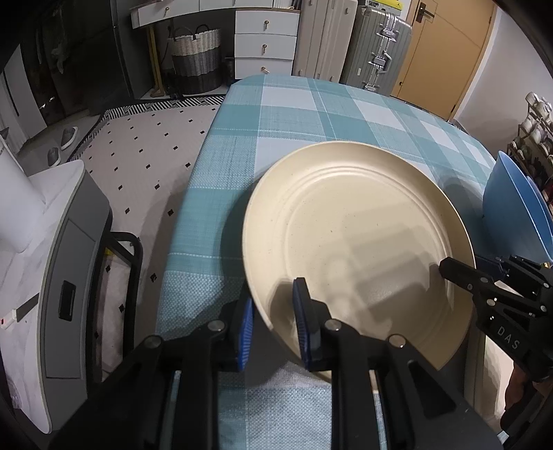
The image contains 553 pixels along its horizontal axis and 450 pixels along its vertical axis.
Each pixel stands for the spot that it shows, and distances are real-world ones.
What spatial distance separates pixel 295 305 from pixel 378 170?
0.157 m

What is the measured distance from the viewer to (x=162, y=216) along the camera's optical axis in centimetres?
65.5

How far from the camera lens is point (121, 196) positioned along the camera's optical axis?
0.683 m

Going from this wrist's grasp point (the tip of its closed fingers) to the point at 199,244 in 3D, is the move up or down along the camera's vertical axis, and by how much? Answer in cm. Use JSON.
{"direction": "up", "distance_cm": 2.4}

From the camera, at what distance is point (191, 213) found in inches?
6.15

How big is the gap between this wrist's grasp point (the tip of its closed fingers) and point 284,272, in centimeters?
1.0

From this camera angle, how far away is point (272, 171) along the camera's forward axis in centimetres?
15.4

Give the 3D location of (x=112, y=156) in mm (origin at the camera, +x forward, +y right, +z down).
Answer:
(796, -822, -369)

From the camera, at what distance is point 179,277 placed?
0.429ft

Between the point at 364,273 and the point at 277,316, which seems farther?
the point at 364,273

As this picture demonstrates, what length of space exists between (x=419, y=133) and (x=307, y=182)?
269 millimetres

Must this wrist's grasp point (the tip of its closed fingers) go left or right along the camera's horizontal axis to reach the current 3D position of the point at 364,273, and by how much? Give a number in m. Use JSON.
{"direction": "right", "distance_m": 0.065}

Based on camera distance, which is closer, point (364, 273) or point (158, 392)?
point (158, 392)

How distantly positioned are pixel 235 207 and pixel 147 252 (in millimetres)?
574

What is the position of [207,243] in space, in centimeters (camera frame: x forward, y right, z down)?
(14.5, -4.7, 1.0)

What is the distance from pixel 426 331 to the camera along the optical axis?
0.381 feet

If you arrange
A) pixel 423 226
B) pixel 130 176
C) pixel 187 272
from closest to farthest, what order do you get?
pixel 187 272 < pixel 423 226 < pixel 130 176

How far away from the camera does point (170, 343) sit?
67 mm

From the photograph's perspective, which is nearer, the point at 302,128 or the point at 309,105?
the point at 302,128

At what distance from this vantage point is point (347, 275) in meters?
0.139

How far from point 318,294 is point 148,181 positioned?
32.75 inches

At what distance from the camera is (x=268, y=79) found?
29.9 centimetres

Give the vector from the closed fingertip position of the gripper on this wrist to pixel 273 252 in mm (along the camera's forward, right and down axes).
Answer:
(6, 0, -20)

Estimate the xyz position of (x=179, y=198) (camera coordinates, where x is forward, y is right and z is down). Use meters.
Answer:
(0.698, -0.337, -0.111)

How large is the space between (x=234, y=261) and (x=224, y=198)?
0.055m

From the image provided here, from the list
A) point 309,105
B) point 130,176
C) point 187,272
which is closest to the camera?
point 187,272
